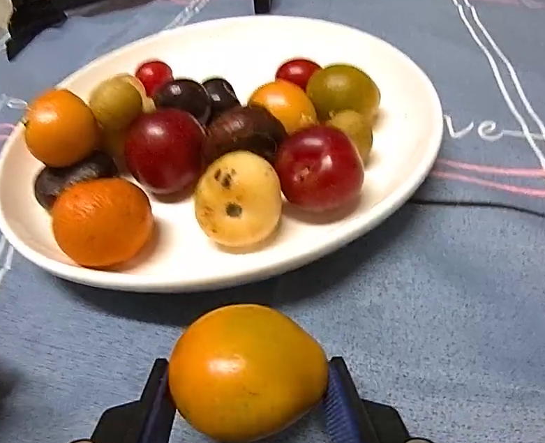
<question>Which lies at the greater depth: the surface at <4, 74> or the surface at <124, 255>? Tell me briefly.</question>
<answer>The surface at <4, 74> is further away.</answer>
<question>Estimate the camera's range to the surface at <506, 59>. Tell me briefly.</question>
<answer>The surface at <506, 59> sits about 0.296 m away.</answer>
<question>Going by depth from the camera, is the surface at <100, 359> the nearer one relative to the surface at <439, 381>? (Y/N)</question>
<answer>N</answer>
